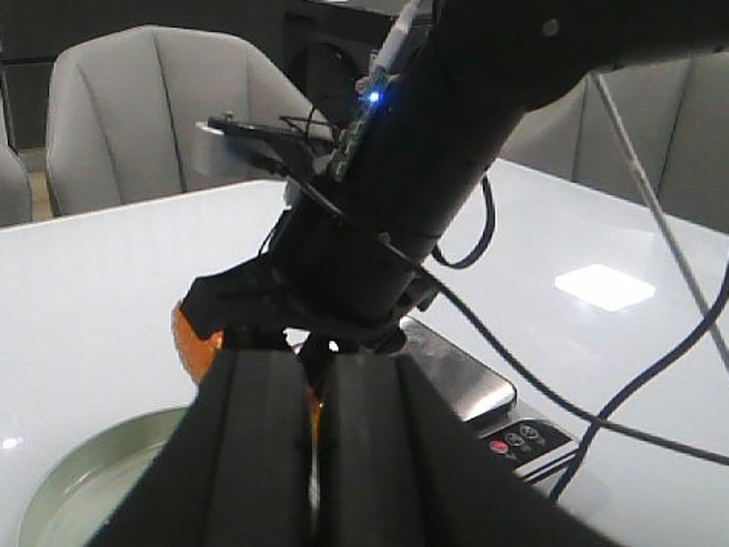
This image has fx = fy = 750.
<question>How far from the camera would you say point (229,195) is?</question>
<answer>Point (229,195) sits about 0.98 m away.</answer>
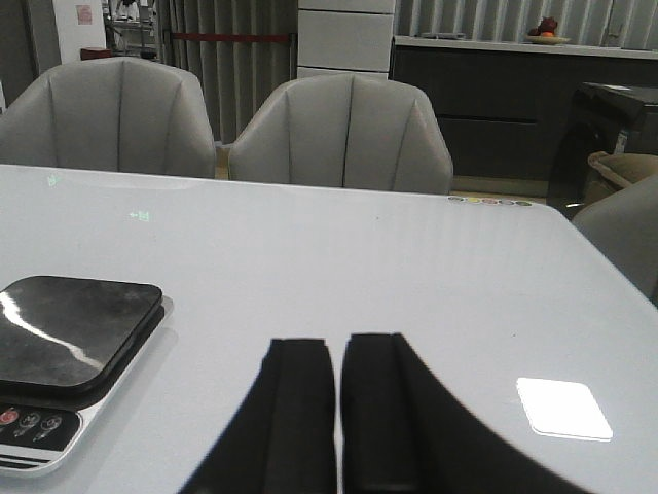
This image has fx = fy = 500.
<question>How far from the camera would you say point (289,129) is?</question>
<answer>Point (289,129) sits about 1.15 m away.</answer>
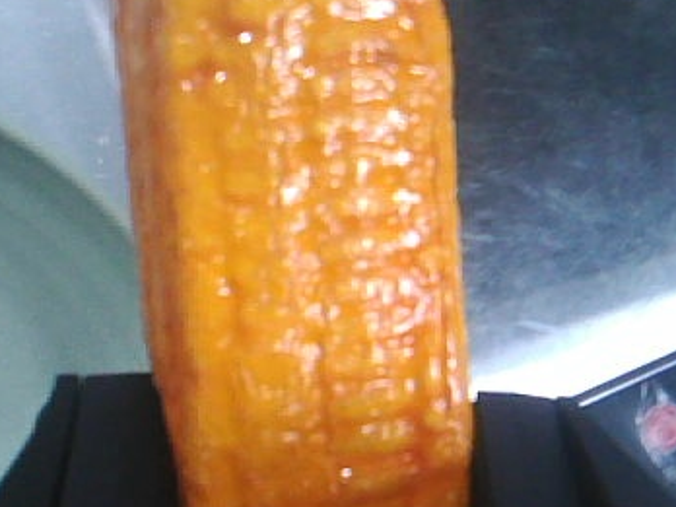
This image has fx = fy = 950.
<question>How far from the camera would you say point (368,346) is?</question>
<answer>Point (368,346) sits about 0.10 m away.</answer>
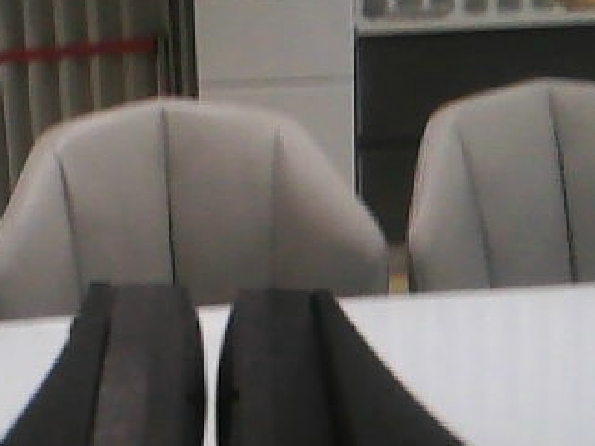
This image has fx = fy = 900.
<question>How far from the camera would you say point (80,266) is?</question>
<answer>Point (80,266) sits about 1.11 m away.</answer>
